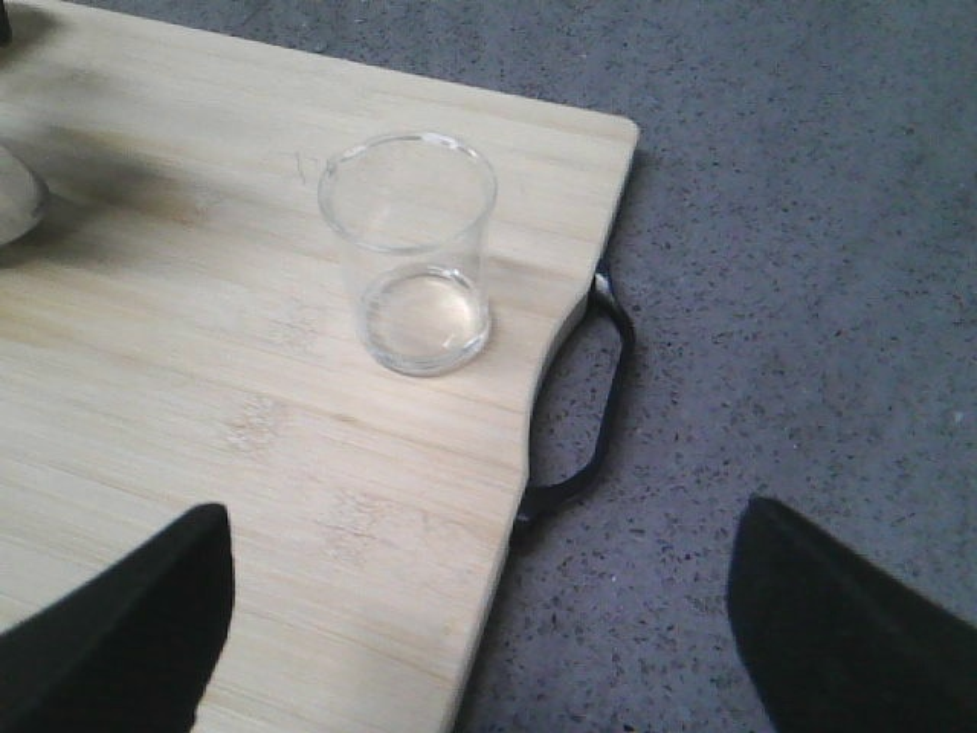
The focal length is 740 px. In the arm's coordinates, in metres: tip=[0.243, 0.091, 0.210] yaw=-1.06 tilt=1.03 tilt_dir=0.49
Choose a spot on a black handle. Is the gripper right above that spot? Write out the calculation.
Black handle: at (541, 500)
Spot straight below the gripper: (488, 714)
Gap right in the picture: about 0.016 m
Gap up in the picture: about 0.054 m
Picture right, in the arm's axes = (cos(yaw), sin(yaw)) = (cos(-1.06), sin(-1.06)) = (0.489, -0.872)
Picture up, in the arm's axes = (-sin(yaw), cos(yaw)) = (0.872, 0.489)
Move = gap right * picture right + gap up * picture up = 0.016 * (0.489, -0.872) + 0.054 * (0.872, 0.489) = (0.055, 0.012) m
Target = tip + move = (0.243, 0.091) + (0.055, 0.012) = (0.298, 0.103) m
Distance to move = sqrt(0.055^2 + 0.012^2) = 0.056 m
Lined up (within 0.02 m)? 0.056 >= 0.02, so no
